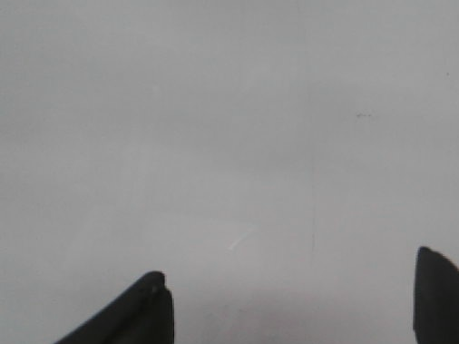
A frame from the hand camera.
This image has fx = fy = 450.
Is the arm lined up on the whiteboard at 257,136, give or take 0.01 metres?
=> no
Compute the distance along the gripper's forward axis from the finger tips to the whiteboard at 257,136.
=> 18.2 centimetres
